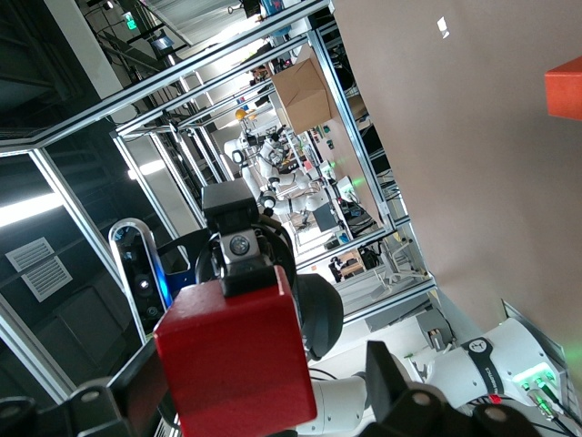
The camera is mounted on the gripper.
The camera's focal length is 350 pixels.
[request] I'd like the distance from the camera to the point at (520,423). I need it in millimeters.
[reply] 93 mm
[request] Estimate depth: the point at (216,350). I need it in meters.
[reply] 0.122 m
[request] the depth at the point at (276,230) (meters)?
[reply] 0.263 m
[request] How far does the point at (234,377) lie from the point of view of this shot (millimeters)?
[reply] 124 mm
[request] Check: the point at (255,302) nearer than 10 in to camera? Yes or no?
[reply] yes
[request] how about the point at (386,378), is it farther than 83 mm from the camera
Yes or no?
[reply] yes
